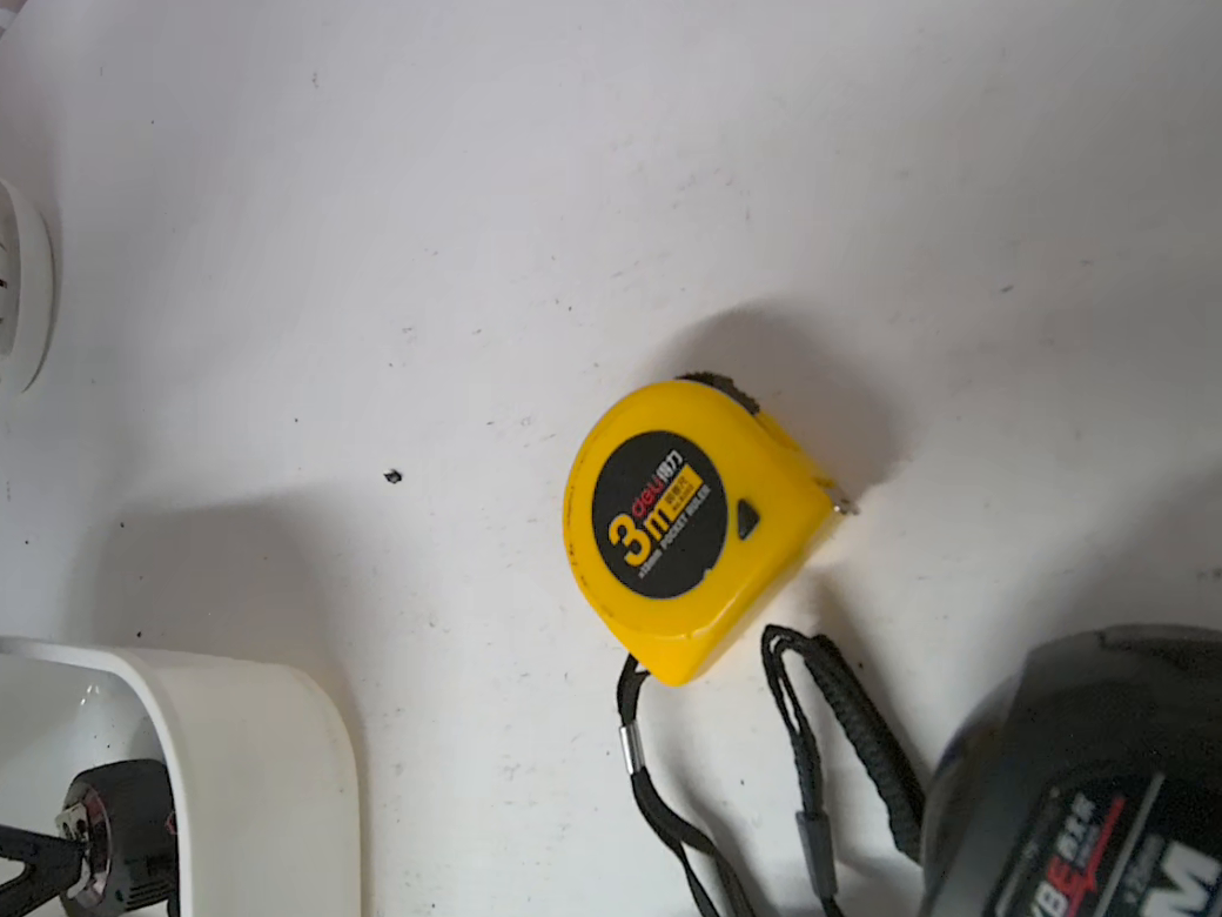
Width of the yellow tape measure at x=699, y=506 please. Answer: Close to 57 mm.
